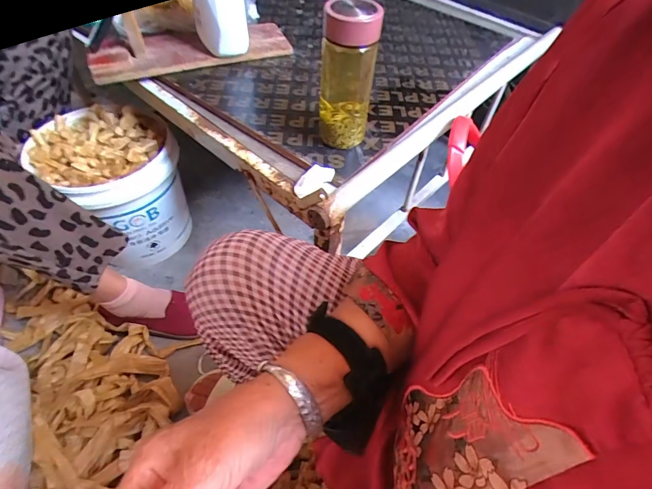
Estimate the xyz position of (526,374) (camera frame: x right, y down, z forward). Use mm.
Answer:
(89, 58, 165)

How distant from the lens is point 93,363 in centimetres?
65.5

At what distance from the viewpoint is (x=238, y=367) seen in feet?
1.293

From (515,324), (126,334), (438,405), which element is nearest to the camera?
(515,324)

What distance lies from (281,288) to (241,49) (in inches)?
21.12

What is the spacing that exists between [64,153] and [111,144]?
80mm

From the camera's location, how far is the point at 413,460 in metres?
0.235

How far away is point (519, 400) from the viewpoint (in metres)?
0.167

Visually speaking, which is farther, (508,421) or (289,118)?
(289,118)

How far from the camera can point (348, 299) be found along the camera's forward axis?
30.3cm

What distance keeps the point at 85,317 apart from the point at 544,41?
1.148 meters

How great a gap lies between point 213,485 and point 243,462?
0.73 inches

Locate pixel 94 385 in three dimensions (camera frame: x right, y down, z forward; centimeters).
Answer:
(-39.0, 23.8, 62.6)

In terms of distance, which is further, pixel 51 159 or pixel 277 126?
pixel 51 159

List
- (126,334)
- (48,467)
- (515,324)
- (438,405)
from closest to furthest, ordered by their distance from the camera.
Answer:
(515,324) < (438,405) < (48,467) < (126,334)

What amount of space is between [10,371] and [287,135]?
558mm

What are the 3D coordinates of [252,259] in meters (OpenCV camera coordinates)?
(-0.065, 0.014, 0.332)

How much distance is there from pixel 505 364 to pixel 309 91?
1.918ft

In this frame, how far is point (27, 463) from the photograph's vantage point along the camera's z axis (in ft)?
1.540

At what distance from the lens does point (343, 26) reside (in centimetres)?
44.4

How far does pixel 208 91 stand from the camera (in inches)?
23.81

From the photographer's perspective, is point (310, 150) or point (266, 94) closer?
point (310, 150)

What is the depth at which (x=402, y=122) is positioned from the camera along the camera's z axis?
2.036ft
